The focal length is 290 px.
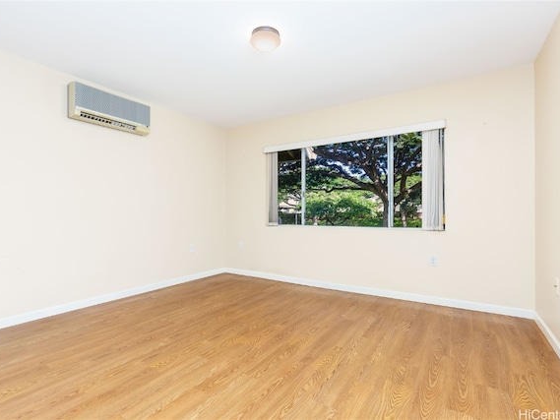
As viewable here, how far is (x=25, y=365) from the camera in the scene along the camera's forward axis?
199 cm

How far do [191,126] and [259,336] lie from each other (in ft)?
11.0

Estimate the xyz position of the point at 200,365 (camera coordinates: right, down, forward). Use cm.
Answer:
(-54, 105, 196)

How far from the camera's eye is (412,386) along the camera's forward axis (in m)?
1.70

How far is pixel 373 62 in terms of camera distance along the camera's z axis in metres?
2.80

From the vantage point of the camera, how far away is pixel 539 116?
260cm

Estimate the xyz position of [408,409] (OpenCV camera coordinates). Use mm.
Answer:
(675, 1044, 1498)

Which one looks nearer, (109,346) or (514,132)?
(109,346)

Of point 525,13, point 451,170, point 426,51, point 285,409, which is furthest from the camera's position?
point 451,170

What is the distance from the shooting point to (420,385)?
171 cm

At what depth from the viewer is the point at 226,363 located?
198 cm

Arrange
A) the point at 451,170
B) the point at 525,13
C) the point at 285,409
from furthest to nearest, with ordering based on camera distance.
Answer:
the point at 451,170 > the point at 525,13 > the point at 285,409

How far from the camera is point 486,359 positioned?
1993 millimetres

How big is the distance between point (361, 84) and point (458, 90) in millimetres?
1045

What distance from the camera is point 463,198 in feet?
10.1

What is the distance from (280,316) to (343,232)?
152 centimetres

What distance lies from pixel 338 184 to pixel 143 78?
270cm

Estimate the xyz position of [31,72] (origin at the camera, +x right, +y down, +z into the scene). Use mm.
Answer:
(-2398, -1333, 2831)

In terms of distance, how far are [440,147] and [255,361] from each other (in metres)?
2.93

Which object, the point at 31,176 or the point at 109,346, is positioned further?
the point at 31,176

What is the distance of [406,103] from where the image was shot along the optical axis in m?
3.44

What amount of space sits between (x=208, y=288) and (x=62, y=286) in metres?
1.61

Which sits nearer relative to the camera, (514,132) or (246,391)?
(246,391)
